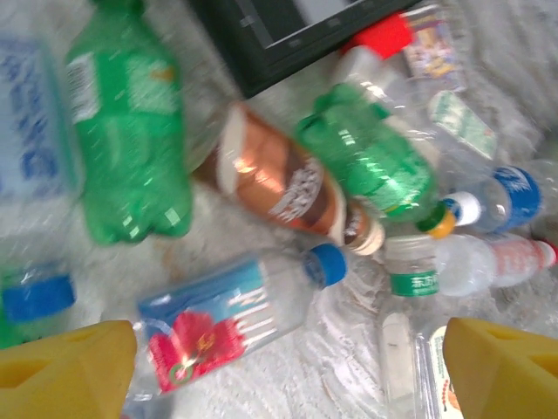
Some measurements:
> If the photo were cut vertically halfway between the green bottle at x=131, y=148 and the brown bottle at x=279, y=183, would the green bottle at x=131, y=148 be on the left or right piece?
left
> In top-left-origin pixel coordinates, is the y of the green bottle at x=131, y=148 minus the y of the red flower label at x=231, y=310 negative or positive?
negative
> Would a gripper entering from the right border of the photo reach the green bottle at x=131, y=148 sooner than one entering from the left border?
no
